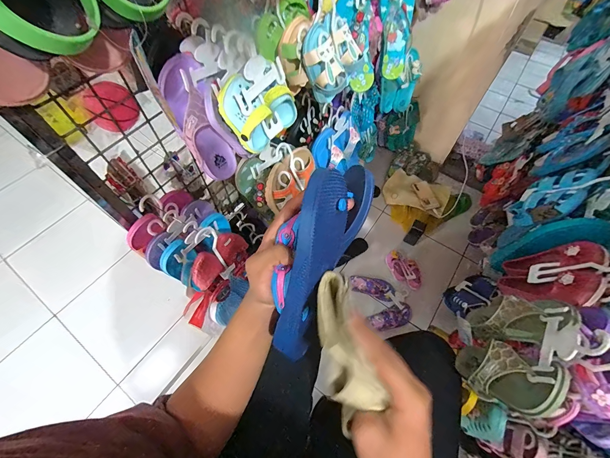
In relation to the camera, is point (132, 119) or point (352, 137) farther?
point (352, 137)

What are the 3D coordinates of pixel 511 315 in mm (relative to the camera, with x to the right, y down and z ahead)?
(322, 134, 433)

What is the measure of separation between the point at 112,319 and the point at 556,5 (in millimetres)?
3301

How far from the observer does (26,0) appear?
15.2 centimetres

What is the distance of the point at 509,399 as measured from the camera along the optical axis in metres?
0.38

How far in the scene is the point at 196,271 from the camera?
580 mm

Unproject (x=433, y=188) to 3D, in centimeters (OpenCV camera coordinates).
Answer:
(58.6, -18.5, 127.0)

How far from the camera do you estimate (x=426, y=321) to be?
3.540 ft

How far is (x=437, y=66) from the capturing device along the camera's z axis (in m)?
1.09

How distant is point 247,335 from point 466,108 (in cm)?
129.1

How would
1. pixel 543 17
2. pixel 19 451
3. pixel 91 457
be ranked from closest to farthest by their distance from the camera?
pixel 19 451 → pixel 91 457 → pixel 543 17

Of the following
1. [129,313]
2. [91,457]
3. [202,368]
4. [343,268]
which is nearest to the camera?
[91,457]

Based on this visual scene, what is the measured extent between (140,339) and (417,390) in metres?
1.49

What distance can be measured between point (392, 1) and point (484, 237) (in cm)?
71.8

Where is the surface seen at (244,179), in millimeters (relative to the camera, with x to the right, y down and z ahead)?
(-147, -120, 672)

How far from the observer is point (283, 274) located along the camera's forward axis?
315 mm

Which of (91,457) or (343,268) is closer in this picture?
(91,457)

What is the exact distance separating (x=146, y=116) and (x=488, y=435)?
940 mm

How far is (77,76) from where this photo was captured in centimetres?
38.8

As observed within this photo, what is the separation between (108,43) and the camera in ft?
0.76

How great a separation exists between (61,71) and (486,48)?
1214 millimetres

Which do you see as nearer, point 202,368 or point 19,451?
point 19,451

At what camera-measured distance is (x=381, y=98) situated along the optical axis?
1.05m
